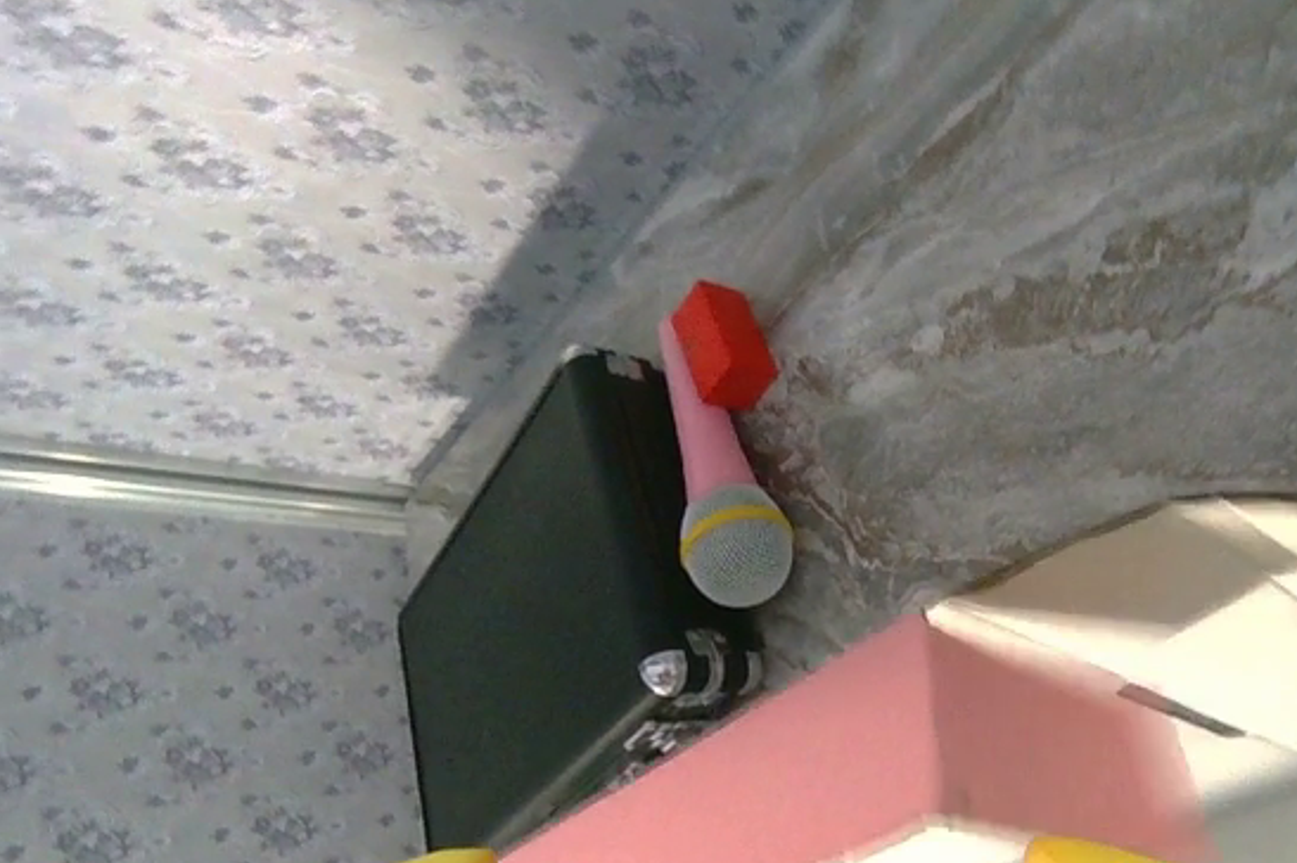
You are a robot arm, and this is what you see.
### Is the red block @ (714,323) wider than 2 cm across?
Yes.

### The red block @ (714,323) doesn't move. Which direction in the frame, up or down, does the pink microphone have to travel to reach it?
Up.

